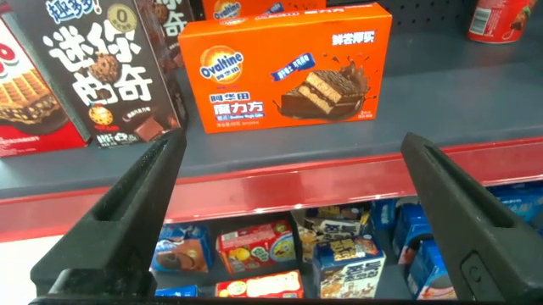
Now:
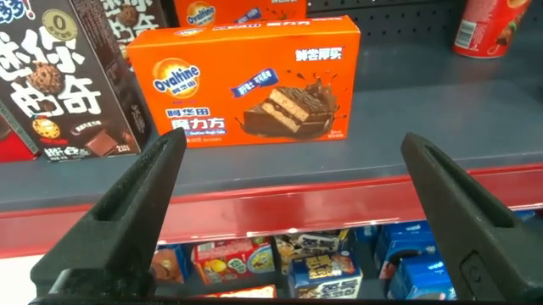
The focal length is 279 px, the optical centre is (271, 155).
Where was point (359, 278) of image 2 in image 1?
[382, 259]
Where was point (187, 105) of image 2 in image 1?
[229, 90]
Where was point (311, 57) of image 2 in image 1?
[346, 41]
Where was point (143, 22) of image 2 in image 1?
[173, 19]
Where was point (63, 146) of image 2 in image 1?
[113, 132]
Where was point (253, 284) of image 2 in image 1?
[277, 270]
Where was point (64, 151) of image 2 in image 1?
[114, 137]
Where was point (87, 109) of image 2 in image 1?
[139, 96]
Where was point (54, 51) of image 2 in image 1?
[115, 42]
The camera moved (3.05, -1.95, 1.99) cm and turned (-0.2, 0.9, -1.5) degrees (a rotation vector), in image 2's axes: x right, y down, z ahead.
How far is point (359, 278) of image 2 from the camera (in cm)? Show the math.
Same point in image 1: (382, 259)
Lens distortion: small
Corrected for the turn = (382, 259) rotated by (0.2, -0.9, 1.5) degrees = (374, 260)
Disparity in y = 260 - 278 = -18 px
Pixels from centre = 260 - 155 = 105 px
Depth = (focal length × move down - pixels from centre × move ahead) / disparity = (279 × (-1.95) - 105 × 1.99) / (-18) = (-544.05 - 208.95) / (-18) = -753 / (-18) = 41.8 cm
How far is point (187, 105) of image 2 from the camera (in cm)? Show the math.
Same point in image 1: (229, 90)
Lens distortion: small
Corrected for the turn = (229, 90) rotated by (0.2, -0.9, 1.5) degrees = (226, 88)
Disparity in x = 226 - 187 = 39 px
Pixels from centre = 226 - 271 = -45 px
Depth = (focal length × move right - pixels from centre × move ahead) / disparity = (279 × 3.05 - (-45) × 1.99) / 39 = (850.95 - (-89.55)) / 39 = 940.5 / 39 = 24.1 cm
